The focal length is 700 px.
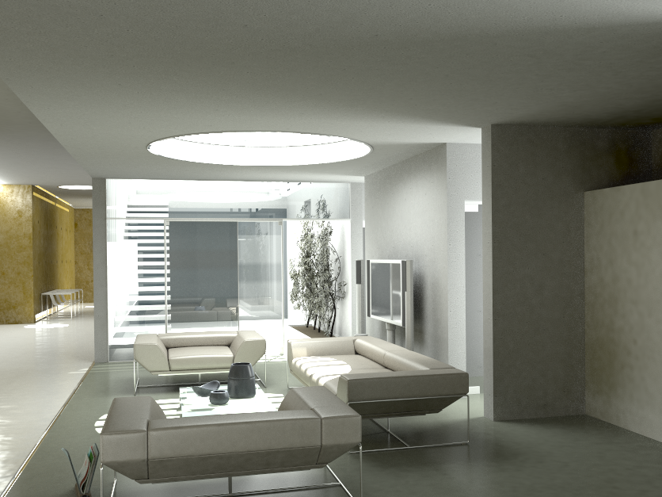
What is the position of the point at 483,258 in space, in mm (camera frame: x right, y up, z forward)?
(1425, -96, 6530)

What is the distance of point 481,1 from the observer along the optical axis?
3.30 meters

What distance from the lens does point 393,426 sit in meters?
6.22

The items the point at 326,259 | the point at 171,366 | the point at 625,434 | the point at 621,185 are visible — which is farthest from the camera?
the point at 326,259

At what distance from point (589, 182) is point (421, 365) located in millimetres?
2415

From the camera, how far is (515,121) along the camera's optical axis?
20.5 feet

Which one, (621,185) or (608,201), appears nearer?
(608,201)

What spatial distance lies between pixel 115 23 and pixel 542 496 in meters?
3.68

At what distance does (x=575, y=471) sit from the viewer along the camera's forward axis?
4826 millimetres

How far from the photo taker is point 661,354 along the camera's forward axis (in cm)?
553

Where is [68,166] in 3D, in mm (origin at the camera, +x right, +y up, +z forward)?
(-5060, 1570, 13715)

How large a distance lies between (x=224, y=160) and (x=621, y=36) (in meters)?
5.86

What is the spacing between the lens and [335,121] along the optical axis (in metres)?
6.21

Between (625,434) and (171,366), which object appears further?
(171,366)

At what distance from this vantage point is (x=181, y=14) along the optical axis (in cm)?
347

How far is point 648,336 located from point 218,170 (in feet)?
19.7

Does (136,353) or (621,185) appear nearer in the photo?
(621,185)

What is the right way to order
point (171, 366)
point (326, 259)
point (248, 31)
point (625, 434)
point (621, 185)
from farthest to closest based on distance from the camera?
point (326, 259), point (171, 366), point (621, 185), point (625, 434), point (248, 31)

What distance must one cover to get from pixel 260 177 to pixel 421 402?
5.66 metres

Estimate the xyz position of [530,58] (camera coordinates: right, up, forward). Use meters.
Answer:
(1.21, 1.15, 4.25)

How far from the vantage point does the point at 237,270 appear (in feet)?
35.4

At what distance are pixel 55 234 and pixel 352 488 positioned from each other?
17791 mm

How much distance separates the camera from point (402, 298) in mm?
8085
